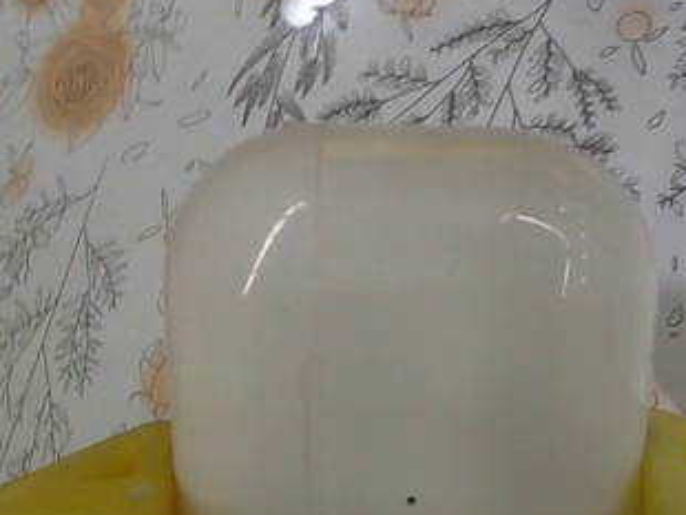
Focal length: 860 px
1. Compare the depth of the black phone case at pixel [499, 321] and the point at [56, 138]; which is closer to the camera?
No black phone case visible.
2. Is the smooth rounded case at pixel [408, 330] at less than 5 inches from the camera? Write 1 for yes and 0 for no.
1
